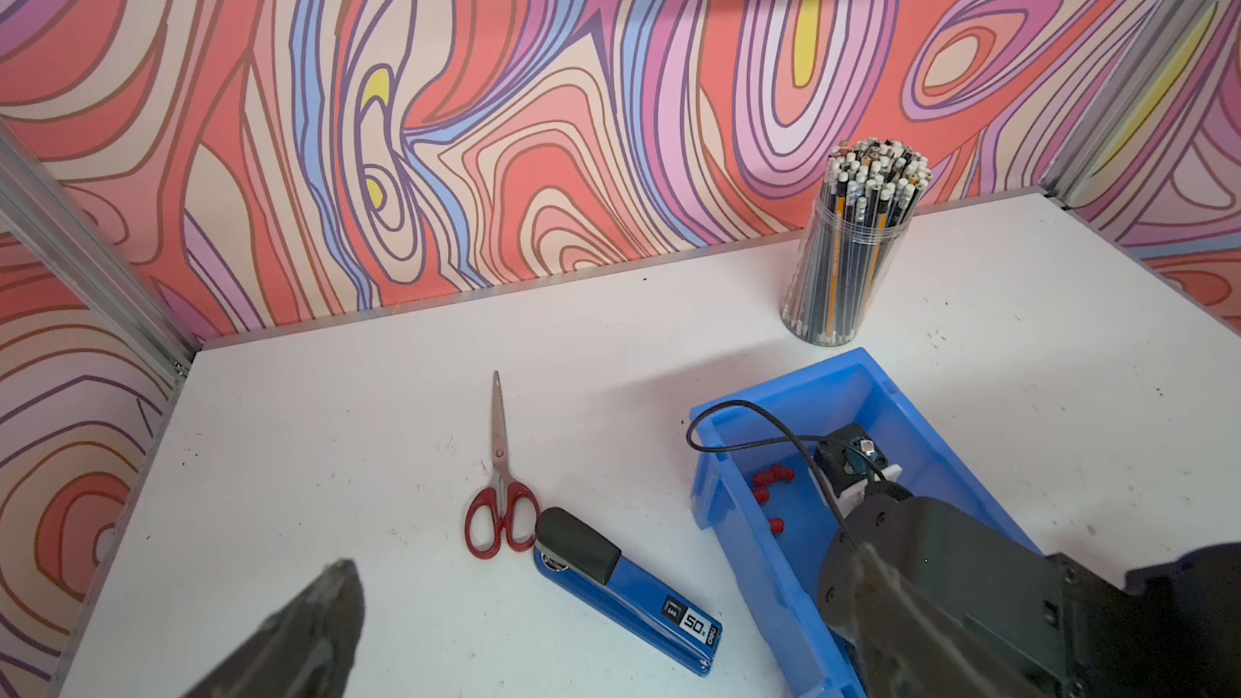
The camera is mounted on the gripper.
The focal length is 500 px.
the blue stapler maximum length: 14.3 cm
